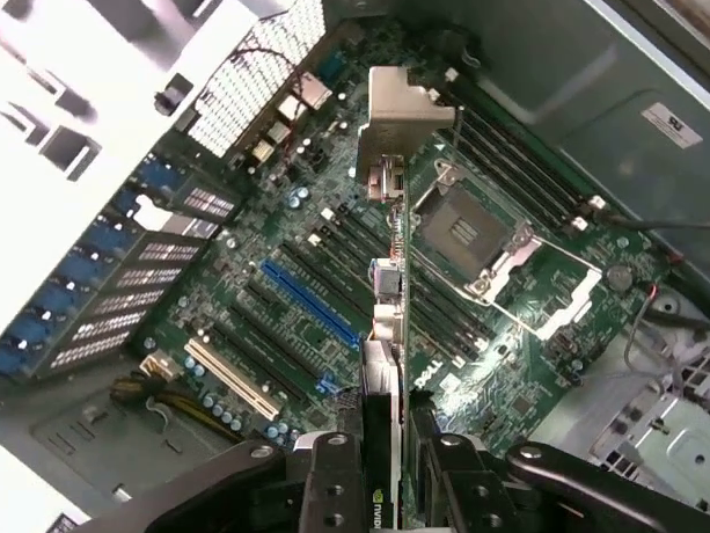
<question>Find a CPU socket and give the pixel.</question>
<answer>(465, 233)</answer>
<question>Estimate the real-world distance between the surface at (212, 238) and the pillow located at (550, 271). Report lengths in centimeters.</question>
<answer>There isn't a pillow in this view.</answer>
